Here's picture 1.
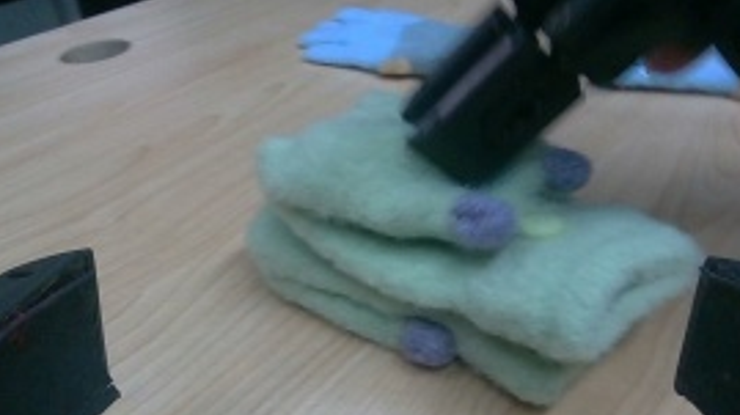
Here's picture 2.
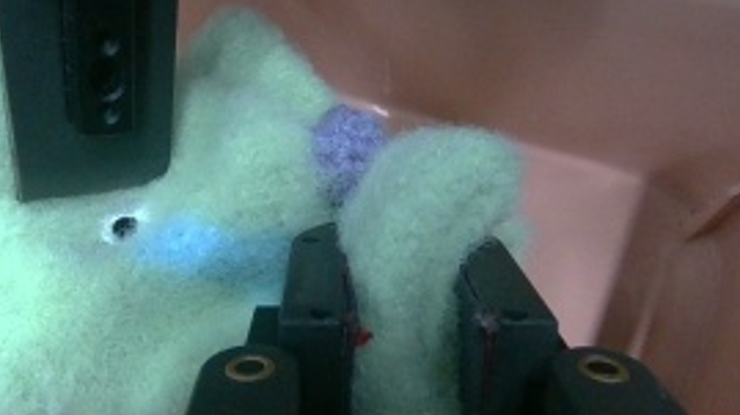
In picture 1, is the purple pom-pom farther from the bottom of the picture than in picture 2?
no
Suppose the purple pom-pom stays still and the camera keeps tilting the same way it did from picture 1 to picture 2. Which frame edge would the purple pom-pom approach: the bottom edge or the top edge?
the top edge
